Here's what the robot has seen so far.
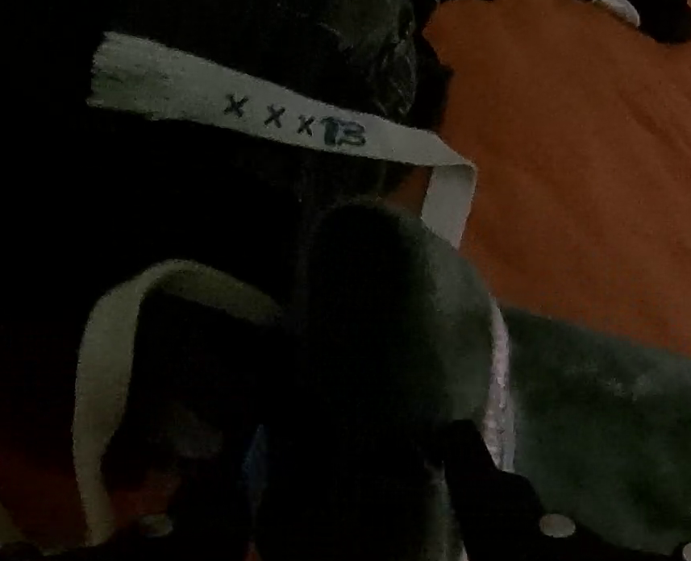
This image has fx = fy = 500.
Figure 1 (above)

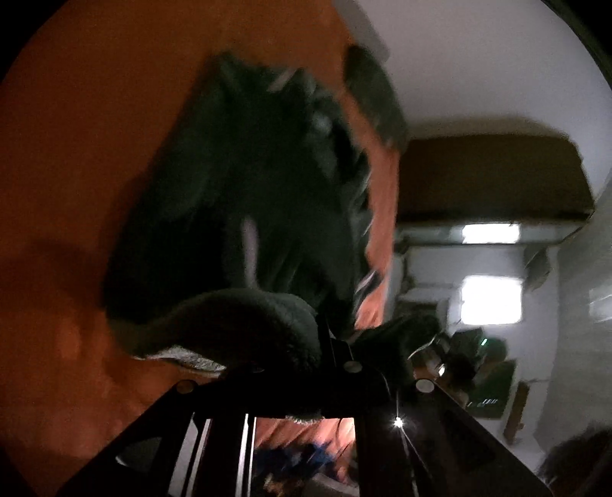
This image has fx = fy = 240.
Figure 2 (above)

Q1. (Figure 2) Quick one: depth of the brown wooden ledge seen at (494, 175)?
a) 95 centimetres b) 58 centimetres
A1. a

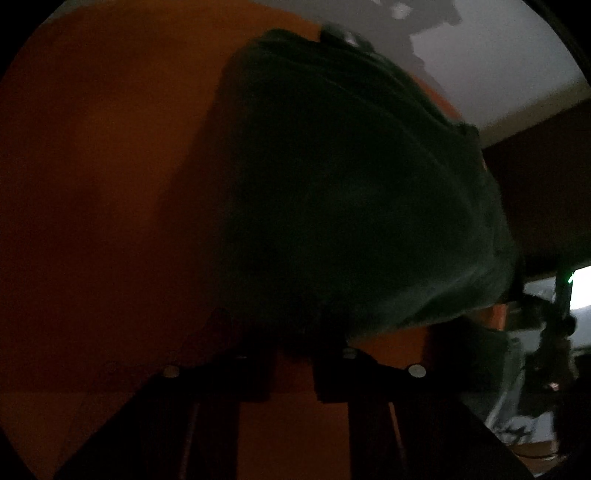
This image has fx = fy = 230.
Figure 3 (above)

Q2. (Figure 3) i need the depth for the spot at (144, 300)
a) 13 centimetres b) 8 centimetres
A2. b

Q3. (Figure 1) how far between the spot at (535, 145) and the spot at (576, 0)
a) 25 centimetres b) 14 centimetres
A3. a

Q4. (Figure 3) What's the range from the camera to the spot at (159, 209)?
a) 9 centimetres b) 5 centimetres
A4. a

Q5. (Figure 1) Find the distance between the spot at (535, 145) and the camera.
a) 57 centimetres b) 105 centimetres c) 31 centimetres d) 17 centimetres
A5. c

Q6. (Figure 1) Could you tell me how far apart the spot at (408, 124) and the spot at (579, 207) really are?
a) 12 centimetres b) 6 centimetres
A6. a

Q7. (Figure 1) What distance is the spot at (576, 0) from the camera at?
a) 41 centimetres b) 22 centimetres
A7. a

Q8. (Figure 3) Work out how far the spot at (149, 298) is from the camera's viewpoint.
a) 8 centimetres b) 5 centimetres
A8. a

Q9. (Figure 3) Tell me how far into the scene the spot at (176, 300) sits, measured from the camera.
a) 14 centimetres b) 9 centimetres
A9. b

